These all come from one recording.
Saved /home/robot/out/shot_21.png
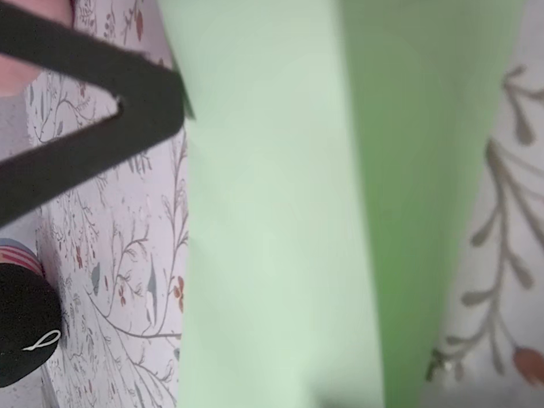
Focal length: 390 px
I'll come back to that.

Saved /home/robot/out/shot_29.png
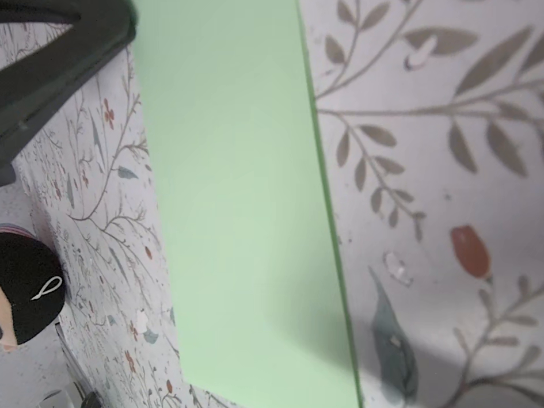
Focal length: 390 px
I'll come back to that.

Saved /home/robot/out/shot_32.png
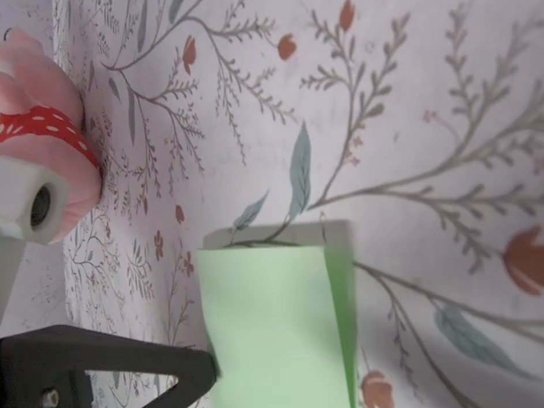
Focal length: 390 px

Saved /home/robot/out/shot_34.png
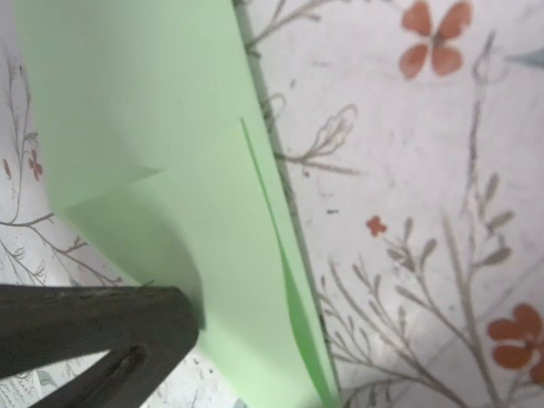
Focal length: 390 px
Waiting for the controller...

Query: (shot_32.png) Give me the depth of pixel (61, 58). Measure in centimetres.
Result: 50.9
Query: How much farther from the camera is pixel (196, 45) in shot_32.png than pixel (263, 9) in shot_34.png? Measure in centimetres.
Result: 10.4
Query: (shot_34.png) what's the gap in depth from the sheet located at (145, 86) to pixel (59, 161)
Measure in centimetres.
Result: 4.3
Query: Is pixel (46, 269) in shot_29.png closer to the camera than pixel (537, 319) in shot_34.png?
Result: No
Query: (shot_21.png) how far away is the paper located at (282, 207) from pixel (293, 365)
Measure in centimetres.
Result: 4.0
